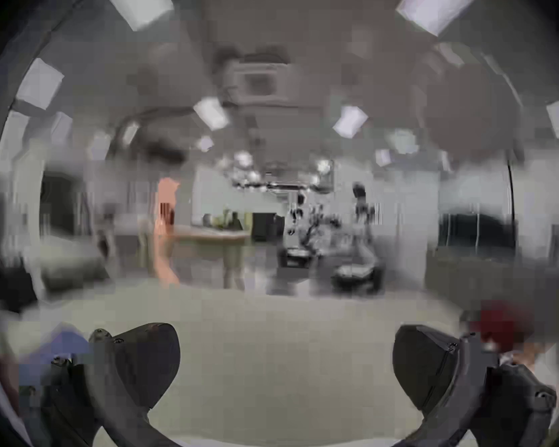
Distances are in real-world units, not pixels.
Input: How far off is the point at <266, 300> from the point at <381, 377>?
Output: 0.777m.
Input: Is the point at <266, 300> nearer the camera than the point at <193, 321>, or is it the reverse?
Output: The point at <193, 321>.
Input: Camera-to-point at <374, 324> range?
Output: 0.615m.
